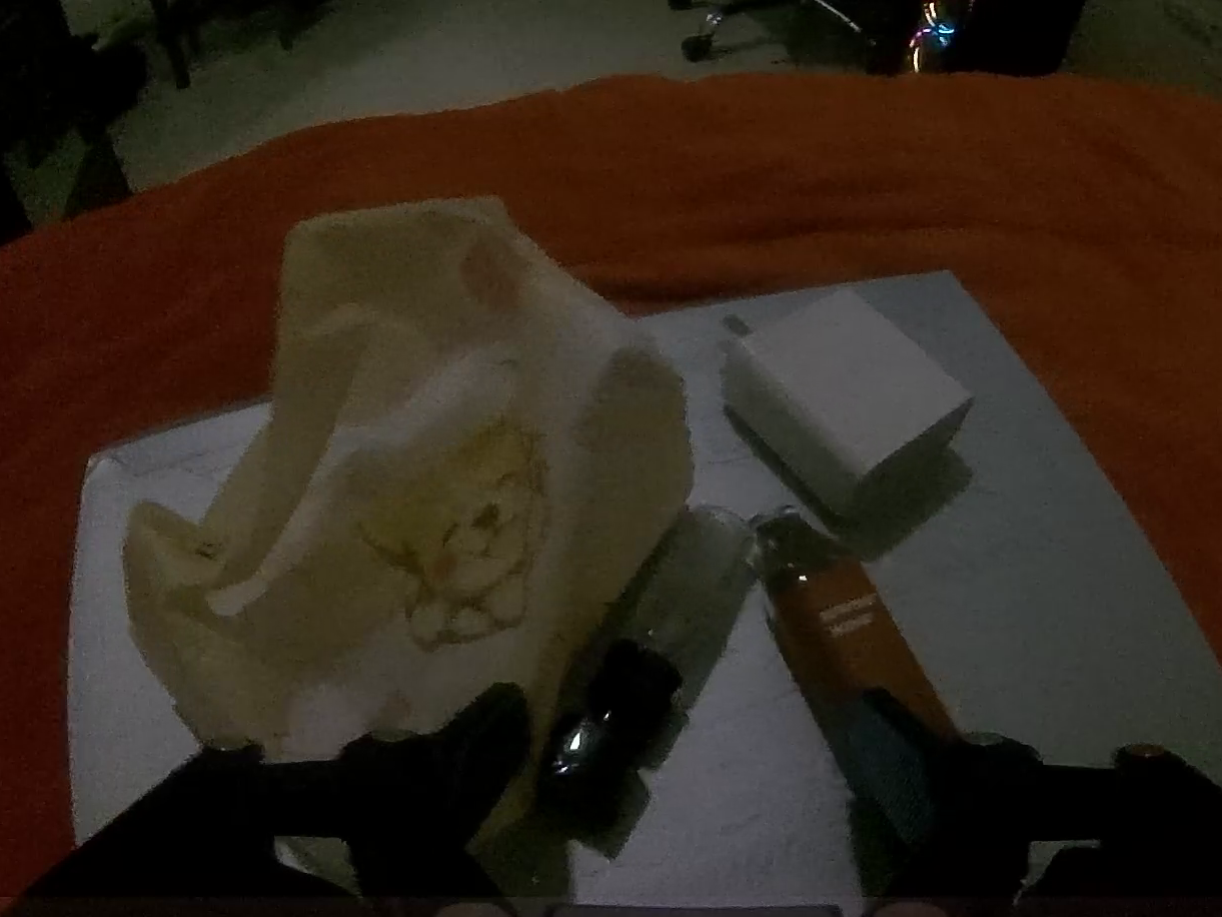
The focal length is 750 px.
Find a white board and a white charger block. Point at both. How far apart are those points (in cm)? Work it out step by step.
White board: at (1021, 634), depth ≈ 20.5 cm
White charger block: at (841, 393), depth ≈ 21.5 cm
Offset across the image ≈ 8.8 cm
Depth offset = 21.5 - 20.5 = 1.0 cm
Straight-line distance = sqrt(offset across the image^2 + depth offset^2) = sqrt(8.8^2 + 1.0^2) = 8.9 cm
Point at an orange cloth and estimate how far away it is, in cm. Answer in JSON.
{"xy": [1051, 213], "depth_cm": 37.7}
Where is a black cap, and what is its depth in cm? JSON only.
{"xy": [616, 719], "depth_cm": 16.5}
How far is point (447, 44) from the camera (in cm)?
144.7
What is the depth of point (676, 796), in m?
0.18
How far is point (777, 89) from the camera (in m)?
0.42
